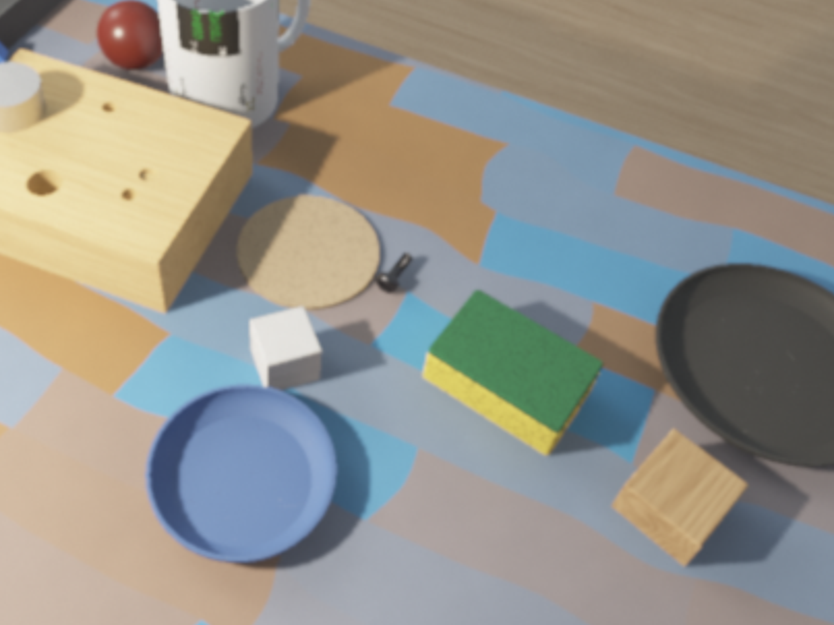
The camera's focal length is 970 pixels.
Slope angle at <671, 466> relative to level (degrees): 0
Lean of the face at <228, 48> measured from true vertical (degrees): 0
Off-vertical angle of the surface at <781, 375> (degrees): 90
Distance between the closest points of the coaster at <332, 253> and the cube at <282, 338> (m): 0.02
